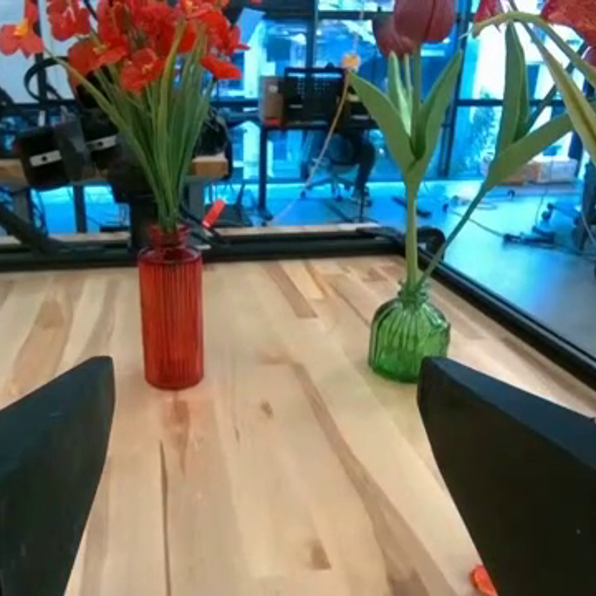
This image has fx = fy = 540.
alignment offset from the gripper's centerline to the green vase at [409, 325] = 0.14 metres to the right, then 0.13 metres down
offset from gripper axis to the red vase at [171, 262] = 0.06 metres to the left, then 0.07 metres down
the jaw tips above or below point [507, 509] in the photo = above
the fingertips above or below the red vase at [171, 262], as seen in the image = below
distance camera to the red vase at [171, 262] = 0.41 metres
